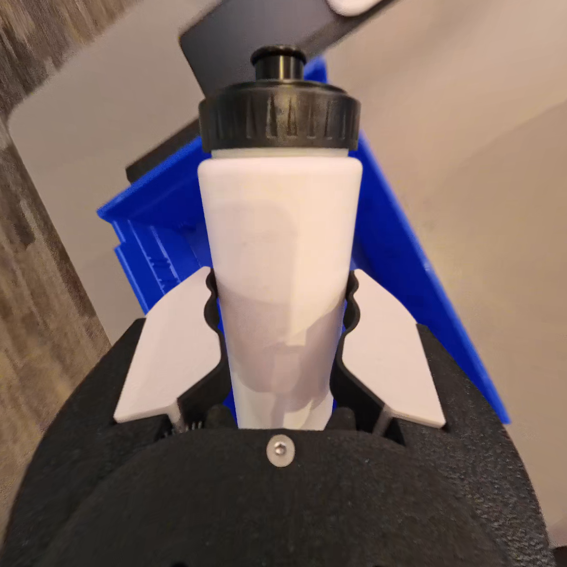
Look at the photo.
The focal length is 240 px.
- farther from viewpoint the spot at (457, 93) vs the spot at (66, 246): the spot at (66, 246)
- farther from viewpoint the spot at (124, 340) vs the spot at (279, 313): the spot at (279, 313)
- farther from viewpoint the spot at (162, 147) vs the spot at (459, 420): the spot at (162, 147)
